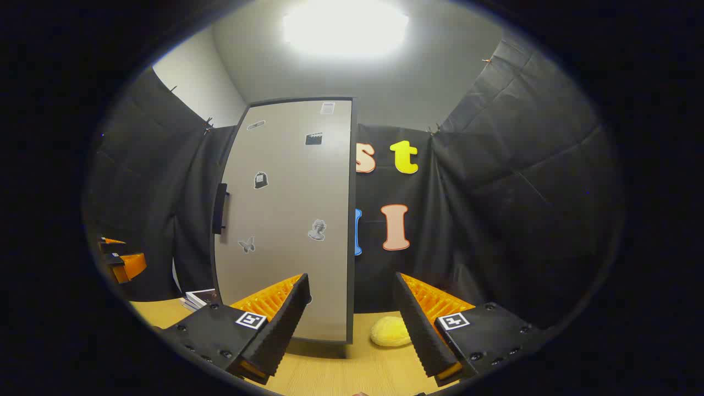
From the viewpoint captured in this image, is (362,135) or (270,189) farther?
(362,135)

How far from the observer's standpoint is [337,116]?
46.1 centimetres

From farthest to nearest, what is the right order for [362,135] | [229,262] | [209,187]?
[362,135] > [209,187] > [229,262]

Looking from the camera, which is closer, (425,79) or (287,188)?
(287,188)

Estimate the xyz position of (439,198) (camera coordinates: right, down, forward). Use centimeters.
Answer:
(51.7, -2.1, 96.6)

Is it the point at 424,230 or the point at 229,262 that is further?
the point at 424,230

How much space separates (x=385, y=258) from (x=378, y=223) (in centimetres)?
27.3

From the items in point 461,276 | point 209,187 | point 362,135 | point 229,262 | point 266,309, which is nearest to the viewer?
point 266,309

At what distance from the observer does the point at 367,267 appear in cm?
106.5

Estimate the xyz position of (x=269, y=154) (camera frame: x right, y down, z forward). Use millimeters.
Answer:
(-225, -143, 414)

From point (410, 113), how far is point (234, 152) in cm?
194.7

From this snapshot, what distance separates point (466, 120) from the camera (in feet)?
2.24

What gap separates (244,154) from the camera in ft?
1.33

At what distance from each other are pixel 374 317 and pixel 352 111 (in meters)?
0.91

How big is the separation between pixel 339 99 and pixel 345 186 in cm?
35.0

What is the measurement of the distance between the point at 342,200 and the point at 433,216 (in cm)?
74.0

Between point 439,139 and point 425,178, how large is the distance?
0.32m

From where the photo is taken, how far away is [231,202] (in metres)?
0.38

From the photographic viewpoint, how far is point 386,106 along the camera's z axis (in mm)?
1725

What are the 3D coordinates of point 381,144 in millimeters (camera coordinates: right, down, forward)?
(208, -469, 1198)

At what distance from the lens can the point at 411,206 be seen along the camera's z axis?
1138 millimetres

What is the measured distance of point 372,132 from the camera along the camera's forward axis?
1.23 meters

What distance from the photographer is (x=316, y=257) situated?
0.37m
